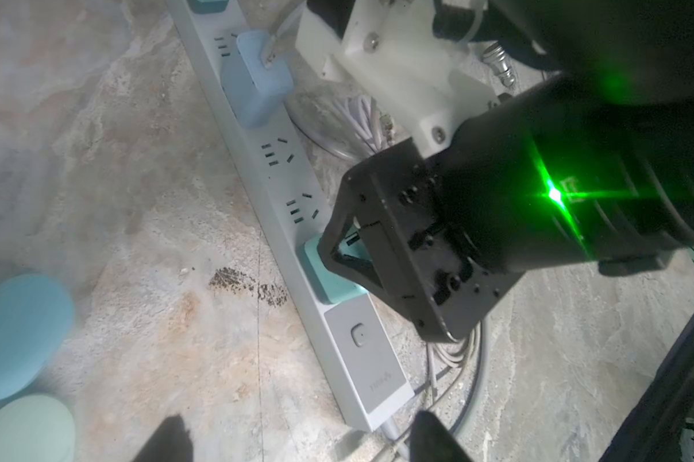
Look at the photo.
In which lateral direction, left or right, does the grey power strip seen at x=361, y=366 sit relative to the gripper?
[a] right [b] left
a
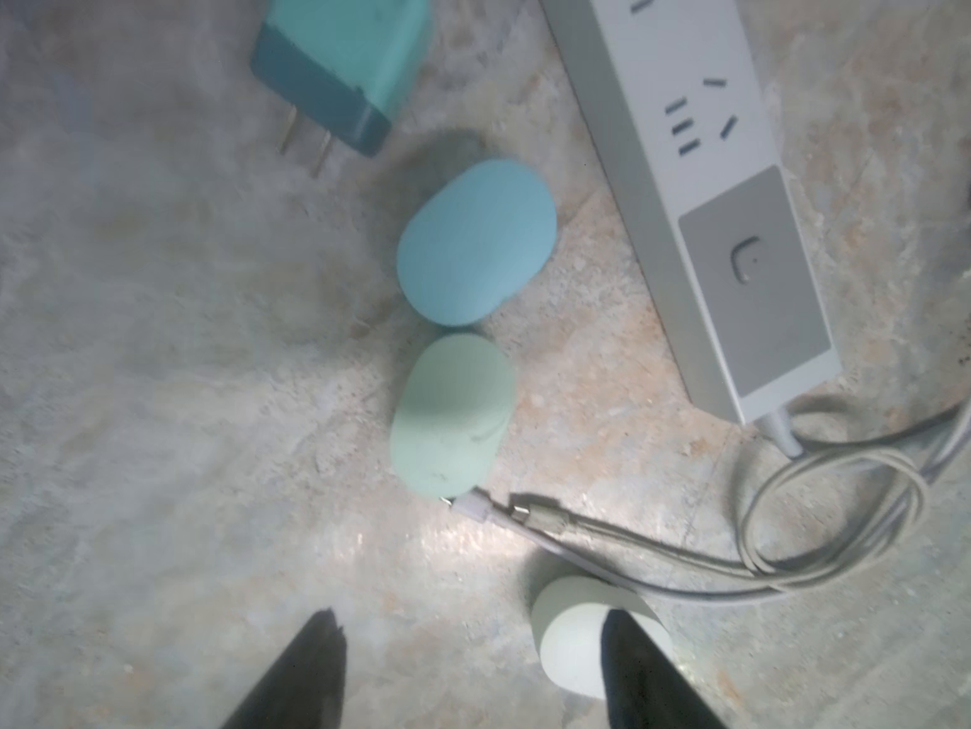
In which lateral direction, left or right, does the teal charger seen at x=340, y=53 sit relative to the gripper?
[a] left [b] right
a
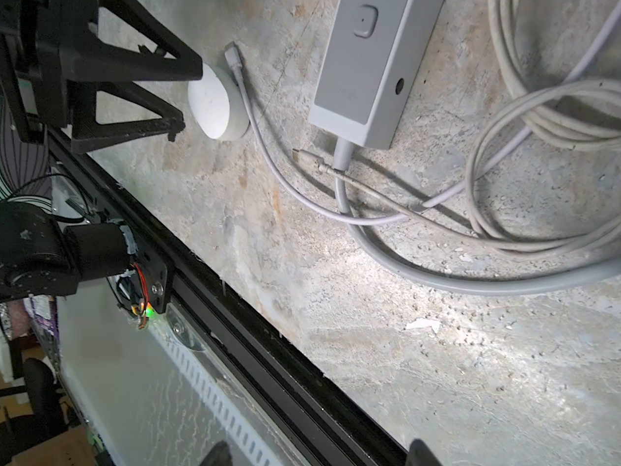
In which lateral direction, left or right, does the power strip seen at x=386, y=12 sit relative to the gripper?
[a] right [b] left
a
